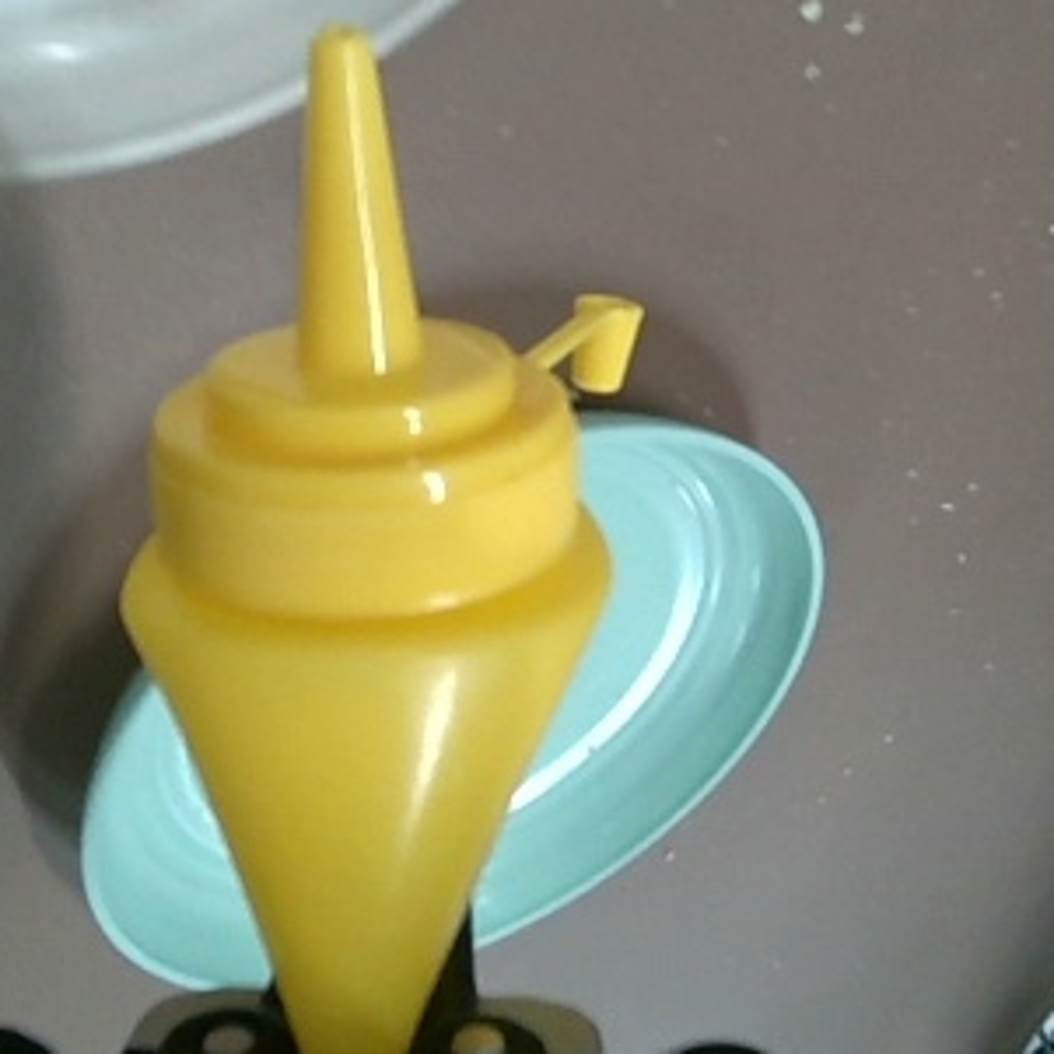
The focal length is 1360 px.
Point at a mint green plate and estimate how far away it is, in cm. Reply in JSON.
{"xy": [695, 656], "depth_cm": 39.3}
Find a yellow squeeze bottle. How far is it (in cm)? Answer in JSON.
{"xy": [365, 583], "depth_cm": 10.5}
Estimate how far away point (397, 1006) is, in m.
0.12
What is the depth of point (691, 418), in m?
0.34
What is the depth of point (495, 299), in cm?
28.8
